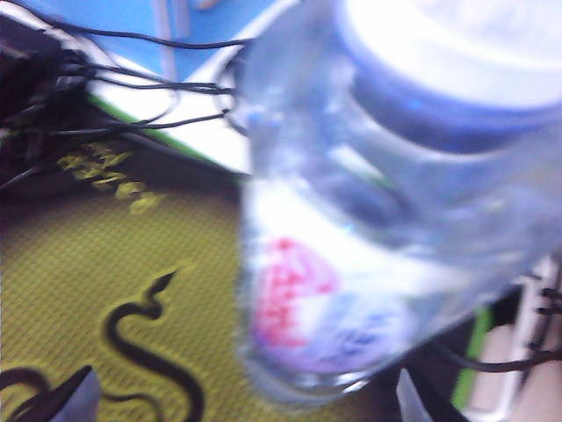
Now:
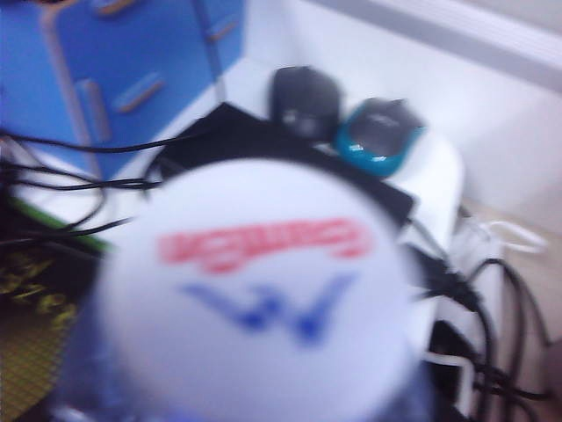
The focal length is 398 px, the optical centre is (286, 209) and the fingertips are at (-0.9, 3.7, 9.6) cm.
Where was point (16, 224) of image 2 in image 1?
[95, 118]
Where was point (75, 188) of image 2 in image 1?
[151, 88]
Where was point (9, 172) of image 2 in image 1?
[88, 69]
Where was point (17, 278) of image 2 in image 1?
[98, 165]
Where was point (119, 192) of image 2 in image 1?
[192, 95]
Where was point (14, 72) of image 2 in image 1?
out of view
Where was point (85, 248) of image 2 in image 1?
[162, 142]
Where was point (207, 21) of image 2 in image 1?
out of view
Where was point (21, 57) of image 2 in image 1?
out of view
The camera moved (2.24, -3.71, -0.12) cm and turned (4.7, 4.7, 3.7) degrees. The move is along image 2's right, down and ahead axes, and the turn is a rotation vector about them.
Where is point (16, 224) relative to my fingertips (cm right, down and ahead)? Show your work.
Match in image 1: (95, 118)
Lens distortion: small
With the camera's turn undone = (95, 118) rotated by (-4.7, -4.7, -3.7) degrees = (52, 162)
Disparity in y = 162 - 224 = -62 px
Pixels from centre = 162 - 209 = -47 px
Depth = (focal length × move down - pixels from centre × move ahead) / disparity = (398 × (-3.71) - (-47) × (-0.12)) / (-62) = (-1476.58 - 5.64) / (-62) = -1482.22 / (-62) = 23.9 cm
Right of the camera = (x - centre x) × depth / focal length = (16 - 286) × 23.9 / 398 = -16.2 cm
Down from the camera = (y - centre y) × depth / focal length = (224 - 209) × 23.9 / 398 = 0.9 cm
Offset = (right, down, depth) - fingertips = (-16.2, 0.9, 23.9) - (-0.9, 3.7, 9.6) = (-15.3, -2.8, 14.3) cm
Between the fingers? no
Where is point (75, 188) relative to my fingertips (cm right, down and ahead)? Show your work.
Match in image 1: (151, 88)
Lens distortion: small
With the camera's turn undone = (151, 88) rotated by (-4.7, -4.7, -3.7) degrees = (110, 130)
Disparity in y = 130 - 188 = -58 px
Pixels from centre = 130 - 209 = -79 px
Depth = (focal length × move down - pixels from centre × move ahead) / disparity = (398 × (-3.71) - (-79) × (-0.12)) / (-58) = (-1476.58 - 9.48) / (-58) = -1486.06 / (-58) = 25.6 cm
Right of the camera = (x - centre x) × depth / focal length = (75 - 286) × 25.6 / 398 = -13.6 cm
Down from the camera = (y - centre y) × depth / focal length = (188 - 209) × 25.6 / 398 = -1.4 cm
Offset = (right, down, depth) - fingertips = (-13.6, -1.4, 25.6) - (-0.9, 3.7, 9.6) = (-12.7, -5.1, 16.0) cm
Between the fingers? no
